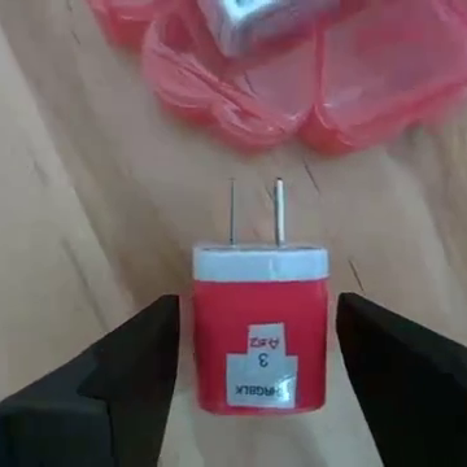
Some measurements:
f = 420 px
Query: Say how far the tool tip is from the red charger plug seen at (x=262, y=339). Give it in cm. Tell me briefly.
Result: Around 1.6 centimetres, I'd say.
